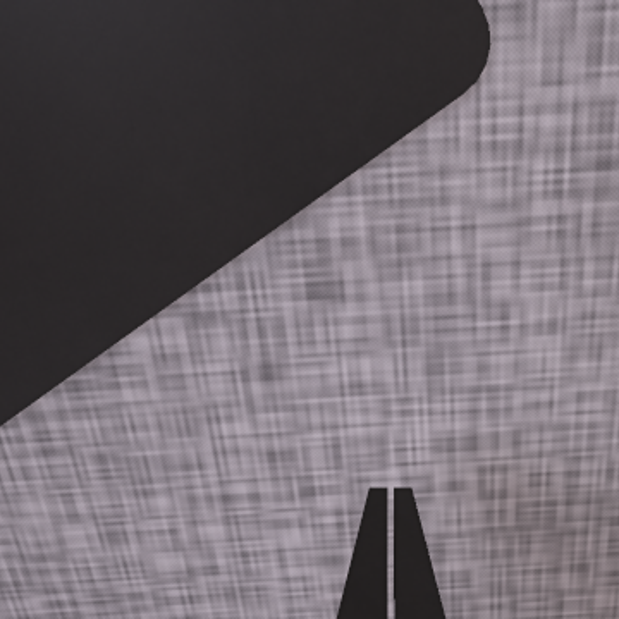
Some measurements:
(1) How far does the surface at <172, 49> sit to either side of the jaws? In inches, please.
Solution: left: 1.5 in
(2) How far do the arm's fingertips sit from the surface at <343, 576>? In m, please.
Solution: 0.059 m
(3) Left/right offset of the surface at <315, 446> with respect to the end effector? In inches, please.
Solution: left: 0.7 in
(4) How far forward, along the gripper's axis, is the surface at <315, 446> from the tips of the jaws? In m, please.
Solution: 0.034 m
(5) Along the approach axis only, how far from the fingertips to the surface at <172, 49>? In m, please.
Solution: 0.031 m
